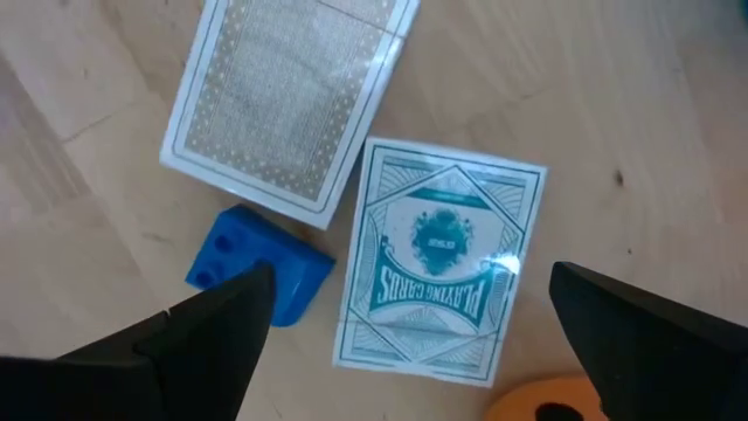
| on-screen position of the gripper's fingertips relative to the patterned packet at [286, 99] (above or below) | Below. |
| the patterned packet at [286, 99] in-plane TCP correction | Left 4.1 centimetres and up 4.6 centimetres. |
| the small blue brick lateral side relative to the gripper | Left. |
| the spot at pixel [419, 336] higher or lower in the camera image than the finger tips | Lower. |
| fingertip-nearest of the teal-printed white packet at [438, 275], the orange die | The teal-printed white packet. |
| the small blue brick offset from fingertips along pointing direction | 3.1 centimetres. |
